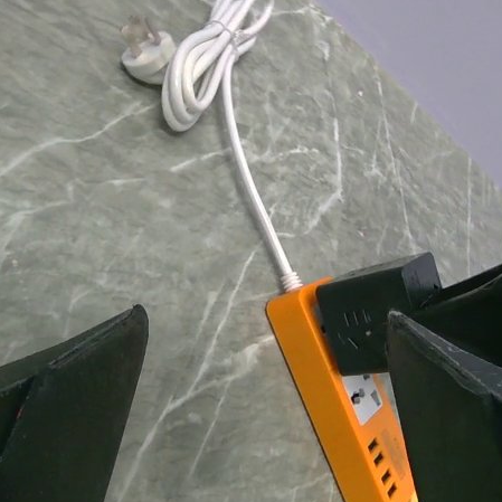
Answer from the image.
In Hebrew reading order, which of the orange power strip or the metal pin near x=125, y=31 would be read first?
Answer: The orange power strip
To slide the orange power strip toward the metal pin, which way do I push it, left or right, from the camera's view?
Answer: Left
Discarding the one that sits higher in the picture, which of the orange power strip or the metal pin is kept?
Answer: The orange power strip
